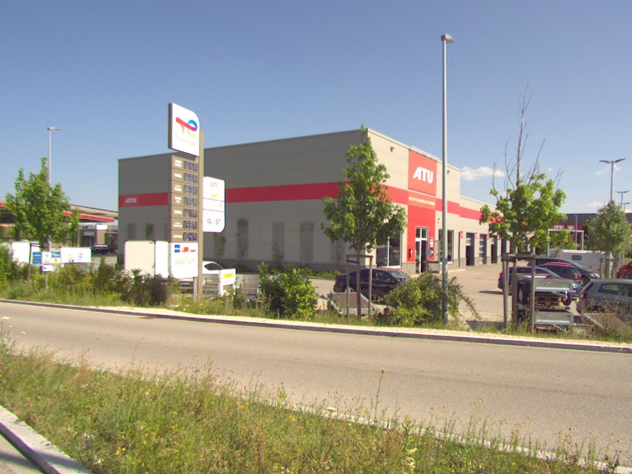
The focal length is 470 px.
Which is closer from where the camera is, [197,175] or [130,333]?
[130,333]

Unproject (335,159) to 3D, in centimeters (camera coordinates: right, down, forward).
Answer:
(128, -476, 2986)

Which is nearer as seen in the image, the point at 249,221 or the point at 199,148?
the point at 199,148

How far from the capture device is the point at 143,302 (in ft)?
53.3

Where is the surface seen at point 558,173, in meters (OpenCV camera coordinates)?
(5.46, -1.39, 10.22)

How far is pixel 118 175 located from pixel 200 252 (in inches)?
1195

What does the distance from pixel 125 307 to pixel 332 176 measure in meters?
17.4

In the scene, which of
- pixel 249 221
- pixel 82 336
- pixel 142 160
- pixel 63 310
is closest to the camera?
pixel 82 336

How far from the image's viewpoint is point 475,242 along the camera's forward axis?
50.4 meters

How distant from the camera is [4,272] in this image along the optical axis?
21.4 meters

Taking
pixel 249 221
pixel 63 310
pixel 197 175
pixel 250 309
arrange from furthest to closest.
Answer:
1. pixel 249 221
2. pixel 197 175
3. pixel 63 310
4. pixel 250 309

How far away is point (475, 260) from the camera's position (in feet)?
166

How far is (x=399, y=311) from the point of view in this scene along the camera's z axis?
427 inches

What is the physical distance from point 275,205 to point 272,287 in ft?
61.5

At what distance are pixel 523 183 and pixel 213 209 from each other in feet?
35.6

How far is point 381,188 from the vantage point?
507 inches

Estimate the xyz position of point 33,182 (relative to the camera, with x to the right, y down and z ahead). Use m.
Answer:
(-12.16, -2.27, 21.60)

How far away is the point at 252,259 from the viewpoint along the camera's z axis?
33.7m

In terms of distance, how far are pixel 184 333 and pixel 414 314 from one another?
5080 mm

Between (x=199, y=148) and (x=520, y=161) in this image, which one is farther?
(x=199, y=148)

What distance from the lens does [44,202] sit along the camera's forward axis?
2035 cm

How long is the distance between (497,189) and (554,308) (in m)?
5.23

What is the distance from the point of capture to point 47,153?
955 inches
